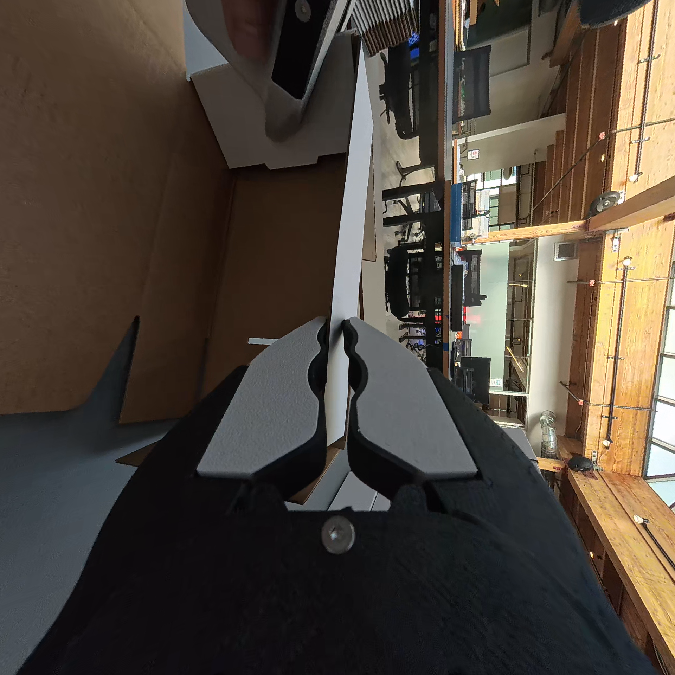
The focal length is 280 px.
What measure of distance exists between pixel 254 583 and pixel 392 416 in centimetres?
4.6

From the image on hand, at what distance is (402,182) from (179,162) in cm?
477.1

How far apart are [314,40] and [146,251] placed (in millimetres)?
123

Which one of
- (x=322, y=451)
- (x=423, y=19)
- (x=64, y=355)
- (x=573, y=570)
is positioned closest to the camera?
(x=573, y=570)

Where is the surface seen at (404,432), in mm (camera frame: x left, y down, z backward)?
(-17, 24, -73)

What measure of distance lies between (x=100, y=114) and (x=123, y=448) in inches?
6.40

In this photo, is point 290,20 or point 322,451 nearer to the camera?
point 322,451

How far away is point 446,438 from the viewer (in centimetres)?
7.2

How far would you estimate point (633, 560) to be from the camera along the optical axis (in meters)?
3.921

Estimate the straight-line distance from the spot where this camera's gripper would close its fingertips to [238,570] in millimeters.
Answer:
110

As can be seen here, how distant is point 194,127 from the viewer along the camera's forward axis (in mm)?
178

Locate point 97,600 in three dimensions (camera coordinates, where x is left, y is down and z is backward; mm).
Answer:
(38, 42, -45)

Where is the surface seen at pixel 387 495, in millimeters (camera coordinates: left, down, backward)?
(-13, 41, -73)

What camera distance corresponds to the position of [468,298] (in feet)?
7.398

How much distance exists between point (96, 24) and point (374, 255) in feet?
1.529

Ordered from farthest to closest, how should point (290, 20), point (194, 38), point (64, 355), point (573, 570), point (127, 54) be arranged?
1. point (194, 38)
2. point (127, 54)
3. point (64, 355)
4. point (290, 20)
5. point (573, 570)

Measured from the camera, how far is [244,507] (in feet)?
0.200

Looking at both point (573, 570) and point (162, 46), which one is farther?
point (162, 46)

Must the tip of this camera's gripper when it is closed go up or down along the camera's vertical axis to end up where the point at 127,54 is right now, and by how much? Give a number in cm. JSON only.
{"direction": "up", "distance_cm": 13.5}

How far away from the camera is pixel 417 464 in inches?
2.57

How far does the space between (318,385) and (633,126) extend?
7531 mm

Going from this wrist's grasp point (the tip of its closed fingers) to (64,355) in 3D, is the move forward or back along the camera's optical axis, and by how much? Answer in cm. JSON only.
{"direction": "back", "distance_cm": 2.2}

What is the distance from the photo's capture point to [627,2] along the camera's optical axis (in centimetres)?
8.8

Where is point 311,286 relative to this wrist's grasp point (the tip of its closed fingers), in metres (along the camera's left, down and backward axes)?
(0.016, -0.024, -0.028)

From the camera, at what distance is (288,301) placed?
0.176m

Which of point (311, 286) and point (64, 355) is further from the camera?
point (311, 286)

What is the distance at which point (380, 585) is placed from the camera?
4.4cm
